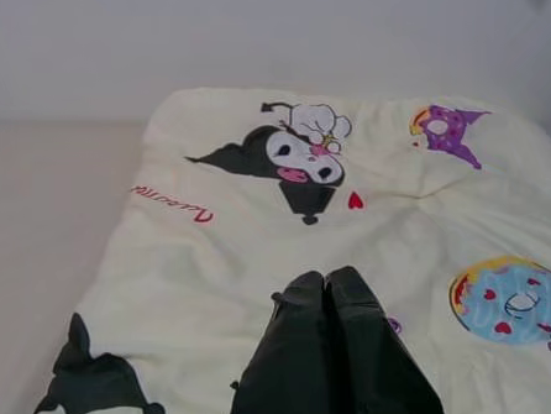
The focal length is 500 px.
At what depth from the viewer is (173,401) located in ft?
1.309

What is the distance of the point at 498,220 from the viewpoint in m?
0.607

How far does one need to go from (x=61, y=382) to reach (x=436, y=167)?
1.703 ft

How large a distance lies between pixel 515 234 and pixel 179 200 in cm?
39.6

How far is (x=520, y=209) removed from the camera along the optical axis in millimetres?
624

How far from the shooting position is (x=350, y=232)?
57.6 cm

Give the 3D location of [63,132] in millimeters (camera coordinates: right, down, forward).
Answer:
(-356, -124, 847)

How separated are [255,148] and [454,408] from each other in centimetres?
41.4

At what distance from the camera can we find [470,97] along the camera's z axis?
0.790 metres

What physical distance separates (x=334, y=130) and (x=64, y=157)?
420 mm

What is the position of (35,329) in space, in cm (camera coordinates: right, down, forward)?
(-25.0, 12.8, 51.6)

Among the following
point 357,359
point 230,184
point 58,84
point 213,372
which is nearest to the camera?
point 357,359

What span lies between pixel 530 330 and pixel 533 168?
0.941 ft

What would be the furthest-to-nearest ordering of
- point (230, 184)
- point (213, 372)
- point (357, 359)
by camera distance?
point (230, 184) > point (213, 372) > point (357, 359)

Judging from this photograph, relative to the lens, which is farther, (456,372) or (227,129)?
(227,129)

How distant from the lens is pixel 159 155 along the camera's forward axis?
694 mm

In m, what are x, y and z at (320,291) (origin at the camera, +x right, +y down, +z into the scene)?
(0.008, 0.016, 0.093)

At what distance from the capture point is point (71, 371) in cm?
42.3

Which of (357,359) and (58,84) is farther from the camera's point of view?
(58,84)

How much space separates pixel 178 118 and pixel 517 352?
534 mm

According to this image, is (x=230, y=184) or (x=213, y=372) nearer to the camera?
(x=213, y=372)

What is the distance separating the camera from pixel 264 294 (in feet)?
1.623

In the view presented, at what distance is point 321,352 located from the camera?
74 mm
